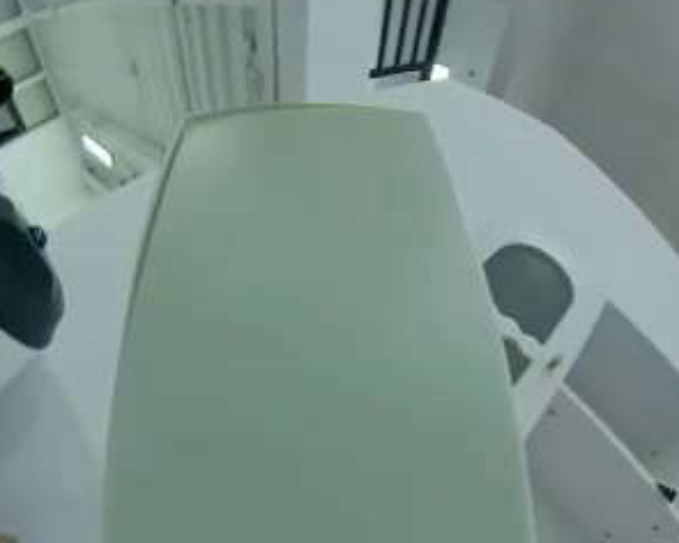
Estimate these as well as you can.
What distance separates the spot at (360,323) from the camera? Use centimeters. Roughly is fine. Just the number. 8
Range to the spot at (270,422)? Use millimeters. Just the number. 60
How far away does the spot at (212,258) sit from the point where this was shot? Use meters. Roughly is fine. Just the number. 0.08
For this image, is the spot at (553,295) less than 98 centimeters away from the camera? yes
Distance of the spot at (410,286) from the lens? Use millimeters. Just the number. 83
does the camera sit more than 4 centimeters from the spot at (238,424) yes
